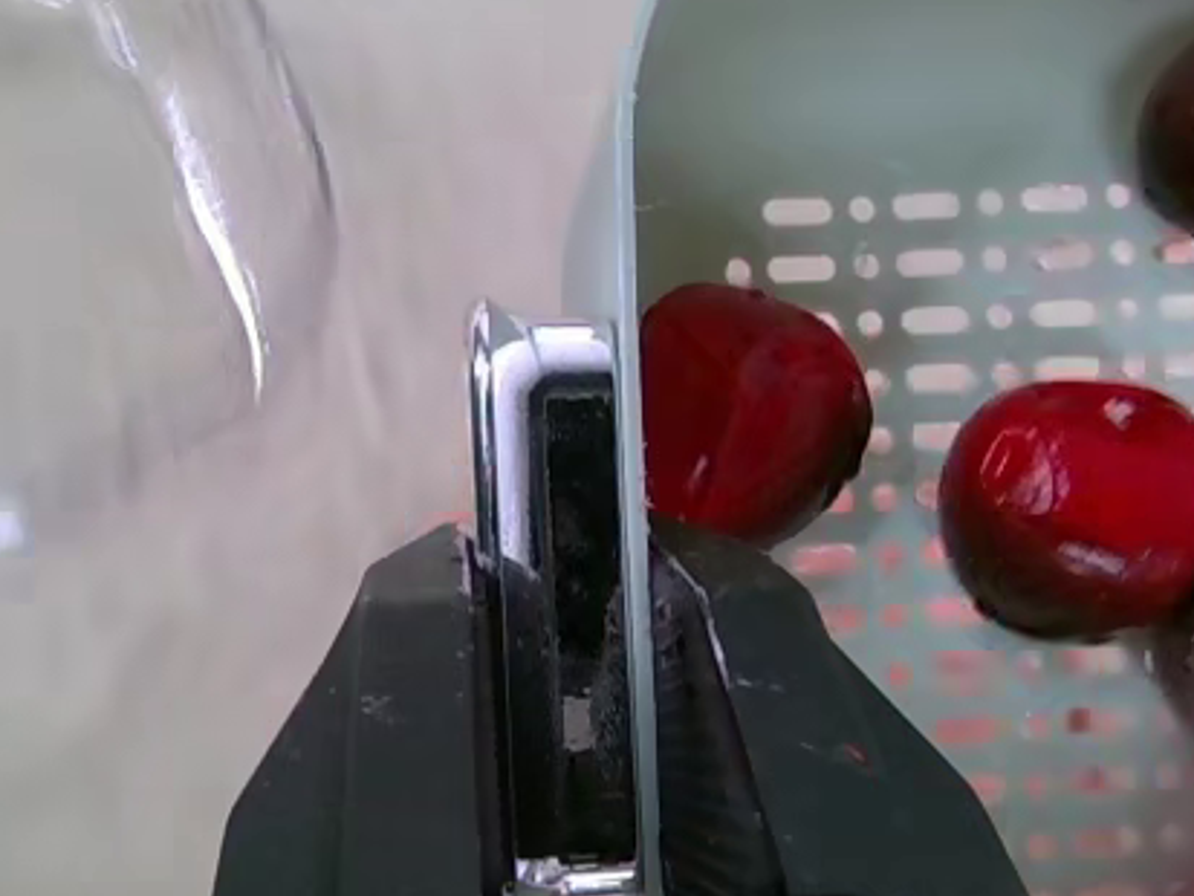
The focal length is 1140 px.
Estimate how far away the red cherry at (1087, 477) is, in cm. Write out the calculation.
Physical size ≈ 2.9 cm
Edges: (1087, 382), (1087, 637)
Size in pixels = 637 - 382 = 255 px
Distance = focal length × physical size / size in pixels = 1140 × 2.9 / 255 = 13.0 cm
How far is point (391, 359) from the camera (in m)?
0.26
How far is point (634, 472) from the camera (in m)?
0.08
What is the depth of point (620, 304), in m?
0.08
